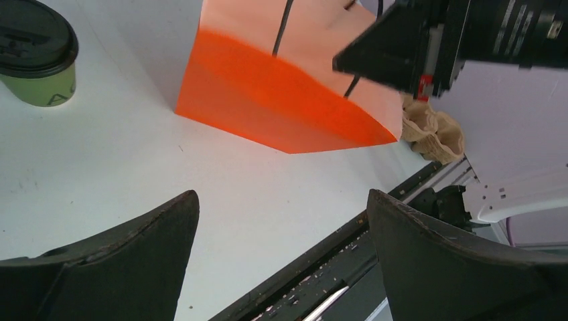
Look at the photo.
the black lid at (x=38, y=38) forward separation from the jaw tips along the gripper's axis	19.5 cm.
sideways offset of the black lid at (x=38, y=38) from fingertips	Left 24.4 cm.
